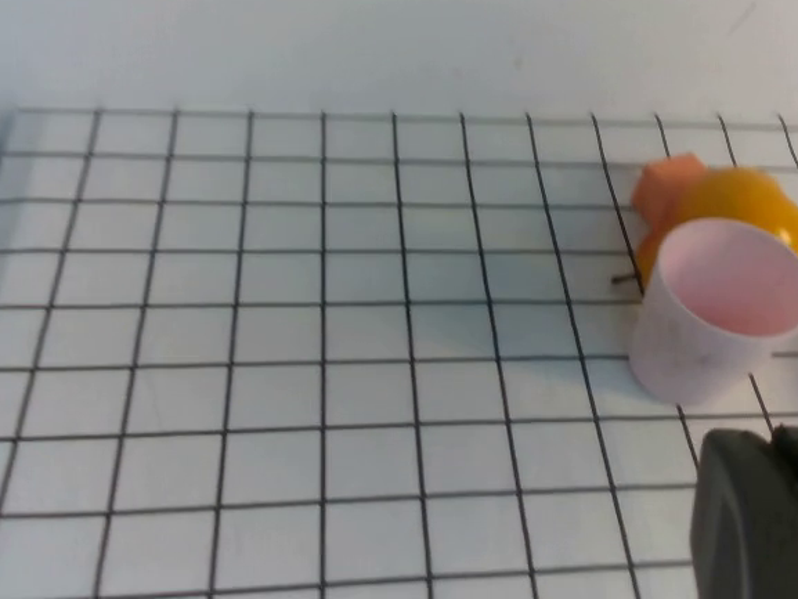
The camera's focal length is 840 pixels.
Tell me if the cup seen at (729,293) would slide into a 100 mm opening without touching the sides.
yes
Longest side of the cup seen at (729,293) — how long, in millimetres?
102 mm
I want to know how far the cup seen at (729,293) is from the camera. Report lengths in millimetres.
474 mm
